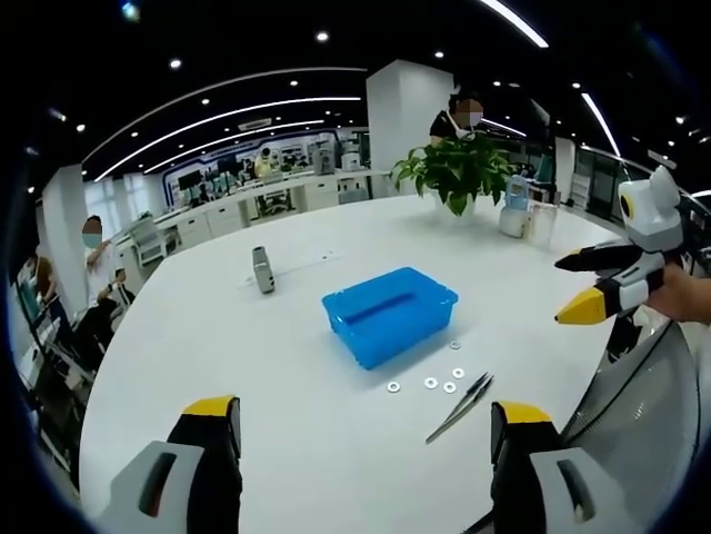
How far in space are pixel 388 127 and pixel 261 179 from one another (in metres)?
2.594

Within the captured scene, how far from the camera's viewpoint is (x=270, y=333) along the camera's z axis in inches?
14.20

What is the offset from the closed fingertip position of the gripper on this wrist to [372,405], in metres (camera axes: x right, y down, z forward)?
(0.001, 0.078, 0.131)

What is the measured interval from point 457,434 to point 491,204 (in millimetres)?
1196

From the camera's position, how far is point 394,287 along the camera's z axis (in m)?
0.403

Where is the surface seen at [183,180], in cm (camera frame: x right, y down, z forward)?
(-397.8, -228.4, 345.7)

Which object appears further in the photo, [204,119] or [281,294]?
[204,119]

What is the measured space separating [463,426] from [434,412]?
39 millimetres

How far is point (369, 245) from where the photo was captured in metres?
0.641

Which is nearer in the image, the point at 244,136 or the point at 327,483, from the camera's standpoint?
the point at 327,483

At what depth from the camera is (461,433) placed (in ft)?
0.665

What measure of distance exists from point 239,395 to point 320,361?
4.99 inches

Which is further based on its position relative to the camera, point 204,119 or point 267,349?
point 204,119

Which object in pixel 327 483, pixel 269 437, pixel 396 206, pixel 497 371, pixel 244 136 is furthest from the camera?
pixel 244 136

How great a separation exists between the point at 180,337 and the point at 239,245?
48.0 centimetres

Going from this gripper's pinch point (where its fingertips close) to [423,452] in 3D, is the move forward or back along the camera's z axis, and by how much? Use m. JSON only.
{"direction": "forward", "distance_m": 0.076}

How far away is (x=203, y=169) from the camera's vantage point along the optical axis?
12.939 feet

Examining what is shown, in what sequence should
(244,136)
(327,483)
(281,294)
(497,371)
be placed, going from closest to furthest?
(327,483)
(497,371)
(281,294)
(244,136)

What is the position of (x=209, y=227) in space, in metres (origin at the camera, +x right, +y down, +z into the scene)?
(-1.837, -0.686, 2.176)

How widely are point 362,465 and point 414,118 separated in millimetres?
3344

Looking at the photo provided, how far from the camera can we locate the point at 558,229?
770mm

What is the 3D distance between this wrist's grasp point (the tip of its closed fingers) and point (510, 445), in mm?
74

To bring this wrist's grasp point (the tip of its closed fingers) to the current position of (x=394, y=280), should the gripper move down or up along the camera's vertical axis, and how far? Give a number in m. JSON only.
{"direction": "up", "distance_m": 0.069}

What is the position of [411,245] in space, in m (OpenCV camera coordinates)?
(0.116, -0.114, 0.624)

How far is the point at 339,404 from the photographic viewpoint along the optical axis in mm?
250

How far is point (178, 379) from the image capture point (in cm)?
26.3

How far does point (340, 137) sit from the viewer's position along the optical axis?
471.3 centimetres
